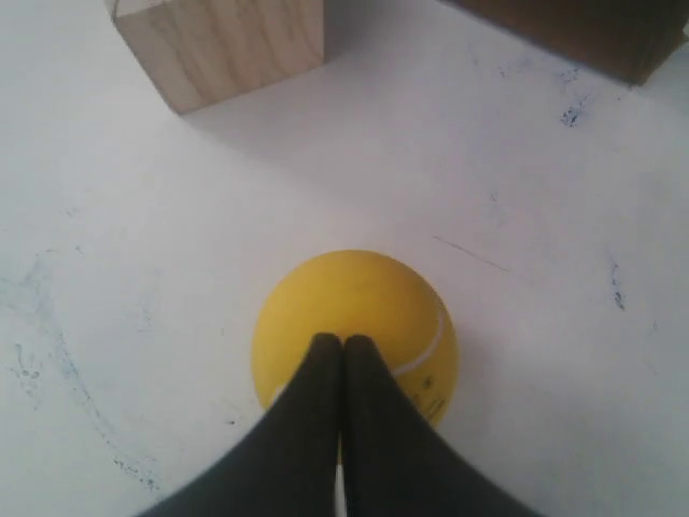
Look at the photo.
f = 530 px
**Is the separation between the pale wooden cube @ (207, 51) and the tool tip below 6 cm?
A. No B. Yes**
A. No

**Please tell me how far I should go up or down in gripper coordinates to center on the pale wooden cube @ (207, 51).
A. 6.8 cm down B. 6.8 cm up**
B. 6.8 cm up

